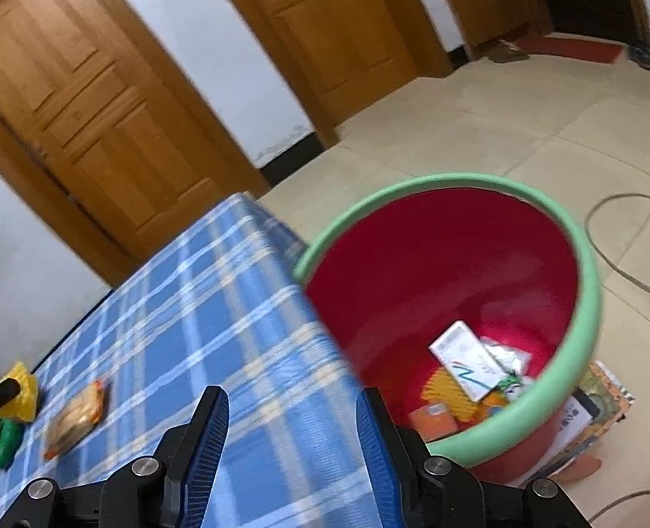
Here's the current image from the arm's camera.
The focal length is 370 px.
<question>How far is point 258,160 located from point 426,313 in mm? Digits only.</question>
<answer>1534</answer>
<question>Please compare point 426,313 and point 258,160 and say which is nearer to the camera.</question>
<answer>point 426,313</answer>
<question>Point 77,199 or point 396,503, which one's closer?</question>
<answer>point 396,503</answer>
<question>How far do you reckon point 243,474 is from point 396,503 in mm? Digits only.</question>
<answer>140</answer>
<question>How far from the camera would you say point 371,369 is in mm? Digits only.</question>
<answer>411</answer>
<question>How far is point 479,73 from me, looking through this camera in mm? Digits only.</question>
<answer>1772</answer>
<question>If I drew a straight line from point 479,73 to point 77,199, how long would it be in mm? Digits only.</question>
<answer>2367</answer>
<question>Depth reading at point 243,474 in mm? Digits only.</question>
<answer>174</answer>
